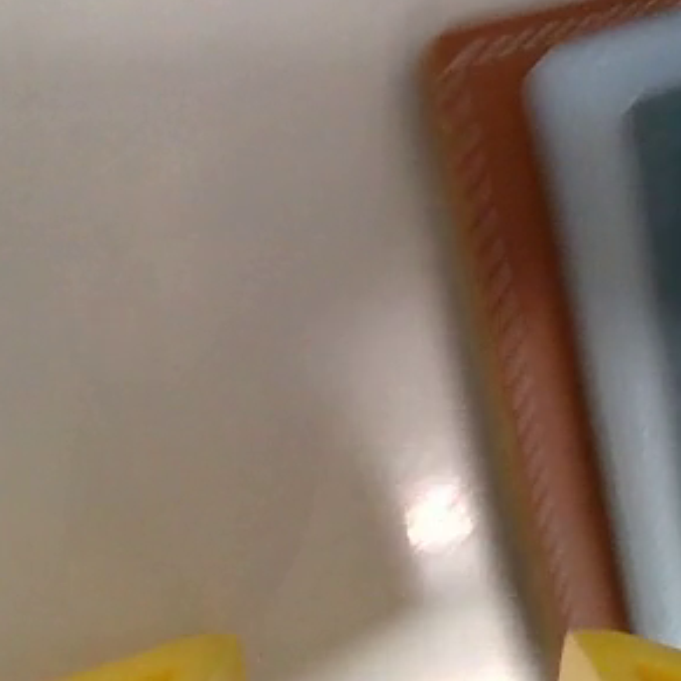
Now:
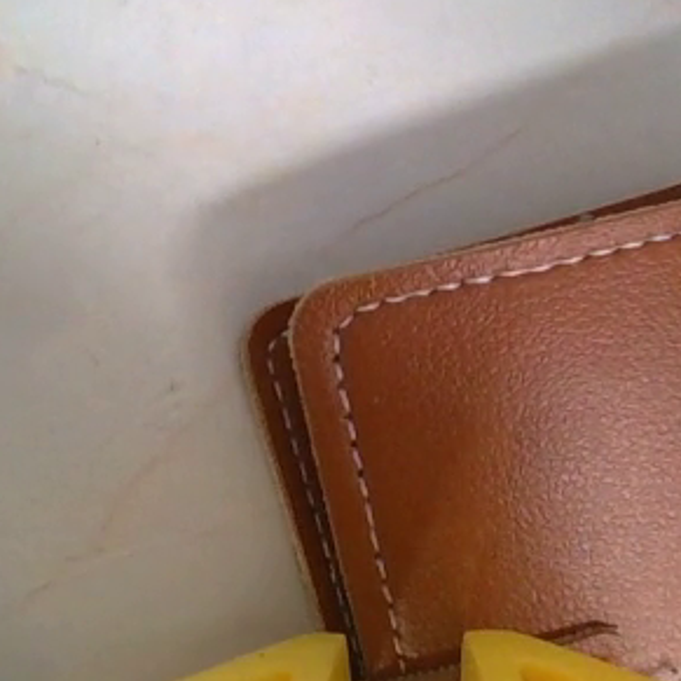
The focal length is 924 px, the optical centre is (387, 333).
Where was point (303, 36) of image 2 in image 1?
out of view
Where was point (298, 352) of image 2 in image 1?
moved
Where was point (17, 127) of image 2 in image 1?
out of view
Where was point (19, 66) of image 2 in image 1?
out of view
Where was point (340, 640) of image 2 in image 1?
on the gripper
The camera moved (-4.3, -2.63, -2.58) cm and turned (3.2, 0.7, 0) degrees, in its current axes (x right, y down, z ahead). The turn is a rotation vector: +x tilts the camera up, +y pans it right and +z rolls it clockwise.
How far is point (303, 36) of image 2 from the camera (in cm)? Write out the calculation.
Match in image 1: out of view, so can't triangulate
Depth by eye: about 9.1 cm
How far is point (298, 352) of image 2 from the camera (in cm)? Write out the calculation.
Match in image 1: it moved, so can't triangulate
Depth by eye: about 8.3 cm
